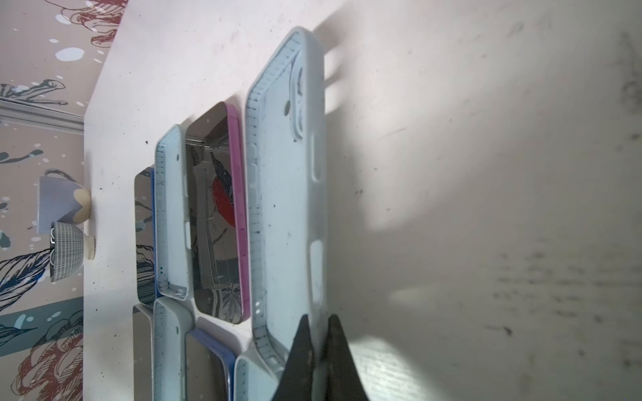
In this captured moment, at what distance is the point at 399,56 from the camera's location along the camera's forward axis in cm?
9.4

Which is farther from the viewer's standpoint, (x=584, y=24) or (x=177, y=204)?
(x=177, y=204)

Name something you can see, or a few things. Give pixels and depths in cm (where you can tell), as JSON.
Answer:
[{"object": "pink-edged phone", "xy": [215, 215], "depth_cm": 17.0}, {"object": "empty blue phone case", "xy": [288, 194]}]

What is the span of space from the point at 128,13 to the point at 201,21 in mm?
291

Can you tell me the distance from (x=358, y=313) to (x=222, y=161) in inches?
5.10

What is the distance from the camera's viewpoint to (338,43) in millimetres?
112

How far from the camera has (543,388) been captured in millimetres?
68

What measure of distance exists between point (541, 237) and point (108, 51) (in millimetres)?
707

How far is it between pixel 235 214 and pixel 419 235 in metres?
0.112

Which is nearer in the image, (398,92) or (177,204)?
(398,92)

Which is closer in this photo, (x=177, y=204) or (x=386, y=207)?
(x=386, y=207)

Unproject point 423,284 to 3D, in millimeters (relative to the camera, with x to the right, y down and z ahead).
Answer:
(41, 32, 89)

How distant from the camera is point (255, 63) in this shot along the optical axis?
15.5cm

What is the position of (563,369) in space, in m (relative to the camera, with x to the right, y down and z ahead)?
(0.071, 0.047, 0.065)

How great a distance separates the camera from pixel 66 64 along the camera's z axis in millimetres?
484

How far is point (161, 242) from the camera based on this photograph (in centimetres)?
24.0

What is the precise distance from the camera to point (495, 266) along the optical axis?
0.247ft

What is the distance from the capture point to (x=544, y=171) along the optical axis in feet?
0.224
